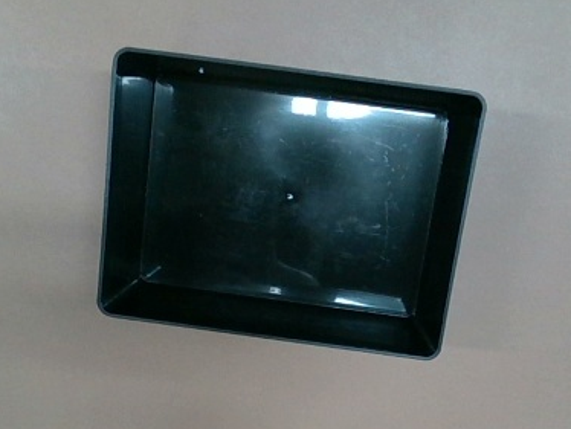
What's the camera depth reading for the point at (550,57)? Answer: 23.2 inches
What's the camera depth reading for the point at (63,185)? Answer: 25.3 inches
What's the camera depth reading for the point at (38,179)? Answer: 25.4 inches
What's the camera depth reading for the point at (25,425)? Answer: 26.6 inches
What's the camera depth reading for the point at (168,371)? Answer: 25.9 inches
